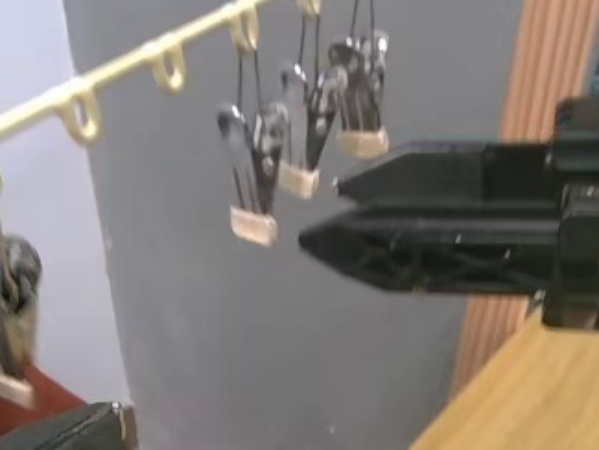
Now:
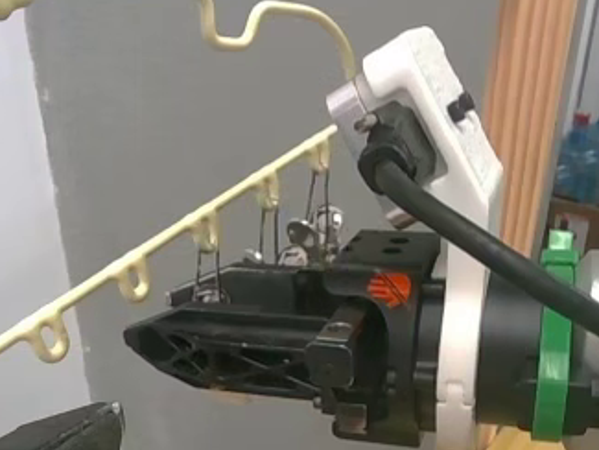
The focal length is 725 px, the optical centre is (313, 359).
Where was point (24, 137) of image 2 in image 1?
[44, 17]
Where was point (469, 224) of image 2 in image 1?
moved
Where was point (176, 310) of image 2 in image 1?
moved
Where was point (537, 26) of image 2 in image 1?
out of view
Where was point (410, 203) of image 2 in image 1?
moved
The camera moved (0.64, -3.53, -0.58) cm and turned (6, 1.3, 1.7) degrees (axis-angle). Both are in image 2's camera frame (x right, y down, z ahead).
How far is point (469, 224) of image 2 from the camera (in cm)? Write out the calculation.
Same point in image 1: it moved, so can't triangulate
Depth ≈ 14.9 cm
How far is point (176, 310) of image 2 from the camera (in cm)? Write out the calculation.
Same point in image 1: it moved, so can't triangulate
Depth ≈ 22.3 cm
